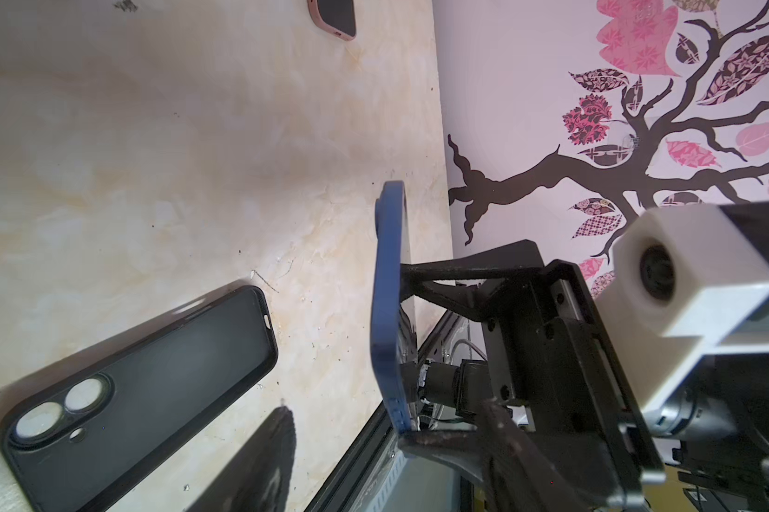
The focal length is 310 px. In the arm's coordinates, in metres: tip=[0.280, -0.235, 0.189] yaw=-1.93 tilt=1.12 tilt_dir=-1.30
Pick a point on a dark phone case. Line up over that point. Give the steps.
Dark phone case: at (173, 379)
Going straight down, the gripper lands at: (127, 357)
Offset right in the picture ≈ 0.028 m
Offset up in the picture ≈ -0.020 m
Picture right, in the arm's axes = (cos(yaw), sin(yaw)) = (cos(-1.93), sin(-1.93)) = (-0.352, -0.936)
Picture up, in the arm's axes = (-sin(yaw), cos(yaw)) = (0.936, -0.352)
Move = offset right × picture right + offset up × picture up = 0.028 × (-0.352, -0.936) + (-0.020) × (0.936, -0.352) = (-0.029, -0.019) m
Goal = tip + move = (0.280, -0.235) + (-0.029, -0.019) = (0.251, -0.254) m
Length of the move = √((-0.029)² + (-0.019)²) = 0.035 m
Lined up to begin with (within 0.02 m)? 0.035 ≥ 0.02, so no
